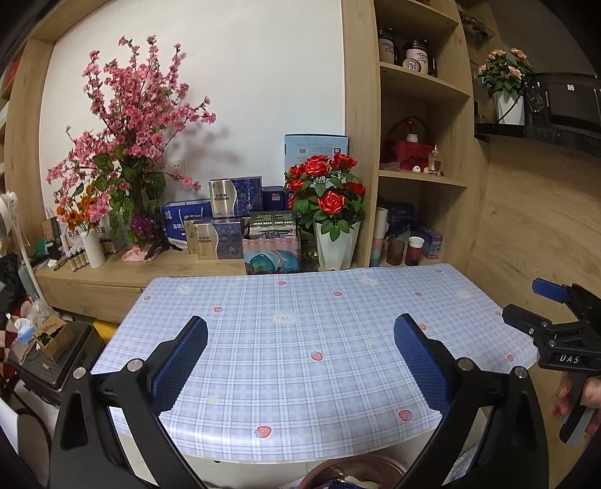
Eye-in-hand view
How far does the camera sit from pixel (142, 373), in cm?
about 6.1 cm

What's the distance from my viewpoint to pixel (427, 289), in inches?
about 27.4 in

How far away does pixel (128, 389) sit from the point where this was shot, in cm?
about 5.0 cm

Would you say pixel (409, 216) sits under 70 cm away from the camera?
no

